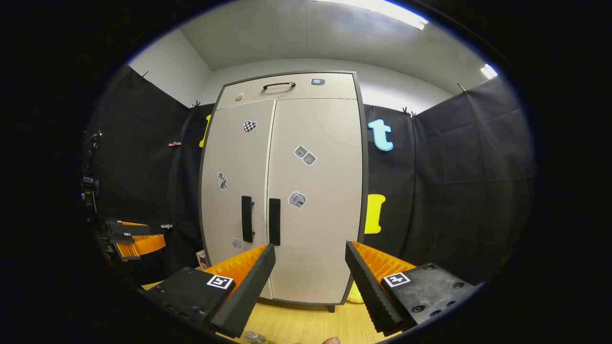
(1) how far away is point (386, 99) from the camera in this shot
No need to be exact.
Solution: 113 cm.
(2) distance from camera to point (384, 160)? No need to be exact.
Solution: 100 cm.
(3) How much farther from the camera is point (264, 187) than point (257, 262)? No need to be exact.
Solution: 26 cm.
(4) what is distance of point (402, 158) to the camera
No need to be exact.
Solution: 99 cm.
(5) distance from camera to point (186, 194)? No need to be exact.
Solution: 86 cm.
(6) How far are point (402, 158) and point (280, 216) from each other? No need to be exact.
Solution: 104 cm.
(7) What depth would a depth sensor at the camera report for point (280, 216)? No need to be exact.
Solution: 36 cm.
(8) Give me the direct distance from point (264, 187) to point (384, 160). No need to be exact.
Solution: 93 cm.
